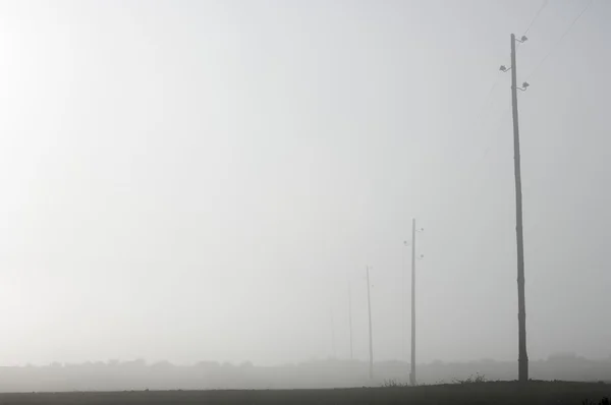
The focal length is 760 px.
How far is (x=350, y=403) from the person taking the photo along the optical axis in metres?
25.8

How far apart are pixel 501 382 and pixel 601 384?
3.86 meters

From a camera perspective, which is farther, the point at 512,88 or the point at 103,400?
the point at 512,88

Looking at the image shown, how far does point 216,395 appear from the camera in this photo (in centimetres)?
2917

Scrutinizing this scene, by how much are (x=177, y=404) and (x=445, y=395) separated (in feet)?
30.8

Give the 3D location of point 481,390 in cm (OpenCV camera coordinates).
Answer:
(641, 685, 2786)

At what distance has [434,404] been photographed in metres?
24.9

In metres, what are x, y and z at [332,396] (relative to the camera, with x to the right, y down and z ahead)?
(0.98, 7.07, 27.84)

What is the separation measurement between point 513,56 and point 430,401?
765 inches

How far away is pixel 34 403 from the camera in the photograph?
2739 cm

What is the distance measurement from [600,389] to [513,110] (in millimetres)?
14488

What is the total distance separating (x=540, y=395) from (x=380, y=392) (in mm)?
5950

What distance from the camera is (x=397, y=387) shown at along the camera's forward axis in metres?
31.3

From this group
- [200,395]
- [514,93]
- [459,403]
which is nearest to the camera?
[459,403]

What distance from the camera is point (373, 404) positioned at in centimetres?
2559

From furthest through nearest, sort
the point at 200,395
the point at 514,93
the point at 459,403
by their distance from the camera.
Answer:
1. the point at 514,93
2. the point at 200,395
3. the point at 459,403

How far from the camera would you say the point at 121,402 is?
27.2 metres

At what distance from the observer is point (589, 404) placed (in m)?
23.3

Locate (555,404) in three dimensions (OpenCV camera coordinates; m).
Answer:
(7.86, 6.35, 24.02)

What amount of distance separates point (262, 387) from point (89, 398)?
95.9ft

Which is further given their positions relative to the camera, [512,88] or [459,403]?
[512,88]

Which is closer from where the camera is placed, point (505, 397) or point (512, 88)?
point (505, 397)

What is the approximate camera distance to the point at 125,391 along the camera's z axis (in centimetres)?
3161
